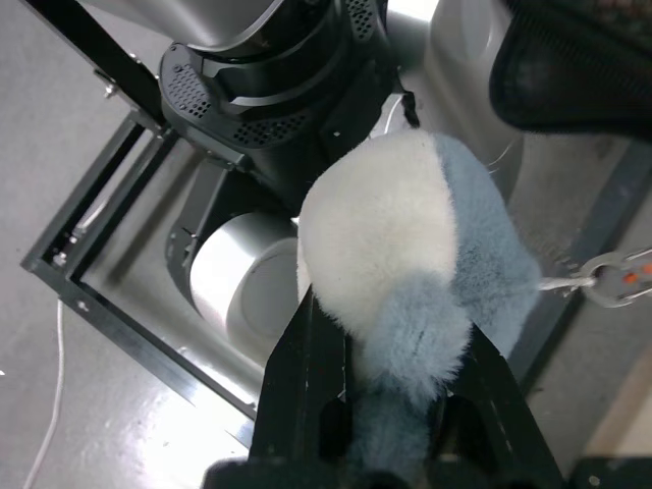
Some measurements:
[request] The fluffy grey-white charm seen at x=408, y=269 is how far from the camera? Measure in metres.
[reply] 0.070 m.
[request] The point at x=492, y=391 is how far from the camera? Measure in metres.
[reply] 0.062 m.
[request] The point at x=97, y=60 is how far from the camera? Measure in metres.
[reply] 0.649 m.
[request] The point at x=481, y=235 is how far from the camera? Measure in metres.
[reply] 0.083 m.
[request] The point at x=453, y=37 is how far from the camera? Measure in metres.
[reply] 0.266 m.
